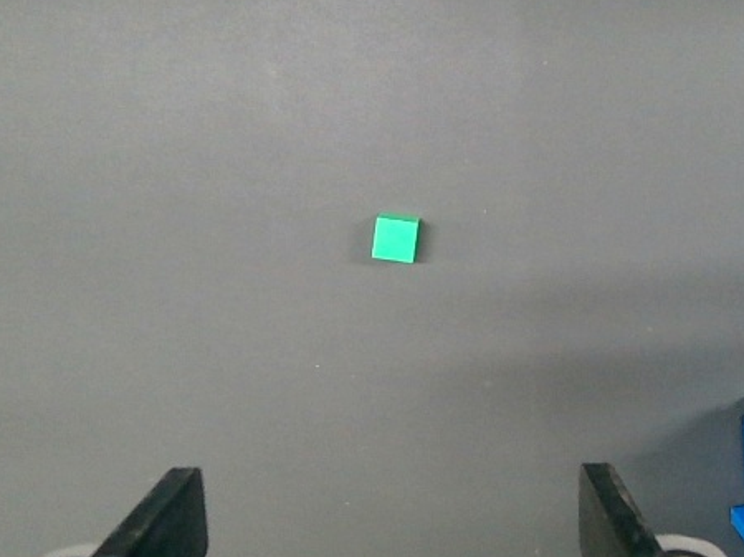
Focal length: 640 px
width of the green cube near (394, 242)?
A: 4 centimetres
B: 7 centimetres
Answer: A
